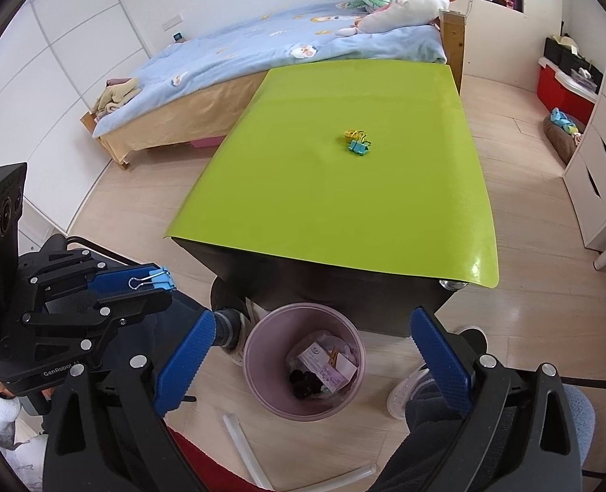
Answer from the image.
Operator: If I'm looking through this camera, how far away is the point at <215, 394>? I need it in cm. Tell me briefly.
Robot: The point at <215, 394> lies at roughly 56.9 cm from the camera.
Operator: Please report the distance between the lens and the point at <269, 320>. I need it in cm. Tell me briefly.
Robot: The range from the camera to the point at <269, 320> is 43.6 cm.
Operator: Estimate how far from the lens the point at <107, 272> is. I need it in cm. Tell me briefly.
Robot: The camera sees the point at <107, 272> at a depth of 13.8 cm.
Operator: Can you tell if the point at <223, 344> is closer to the camera than the point at <486, 280>?
Robot: no
Operator: Please tell me the depth of the point at <138, 65> as seen from the camera. I need it in cm. Tell me briefly.
Robot: In camera coordinates, the point at <138, 65> has a depth of 151.3 cm.
Operator: Depth reading at the point at <219, 265>? I need it in cm. Tell me briefly.
Robot: From where the picture was taken, the point at <219, 265> is about 40.0 cm away.
